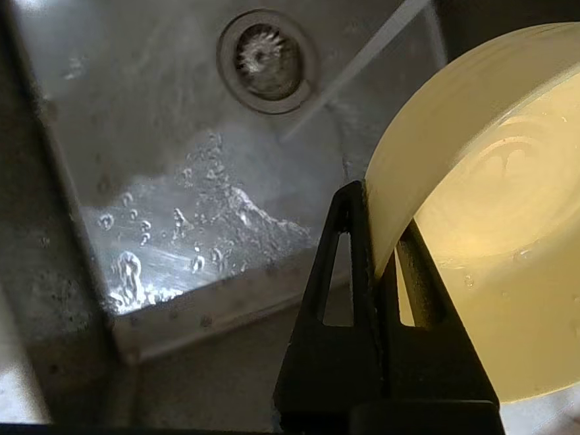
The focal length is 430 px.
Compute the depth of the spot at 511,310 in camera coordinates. Roughly 15.9 centimeters.
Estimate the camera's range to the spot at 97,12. Roughly 44.5 centimeters.
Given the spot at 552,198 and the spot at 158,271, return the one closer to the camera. The spot at 552,198.
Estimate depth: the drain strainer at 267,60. Roughly 49.7 centimeters.
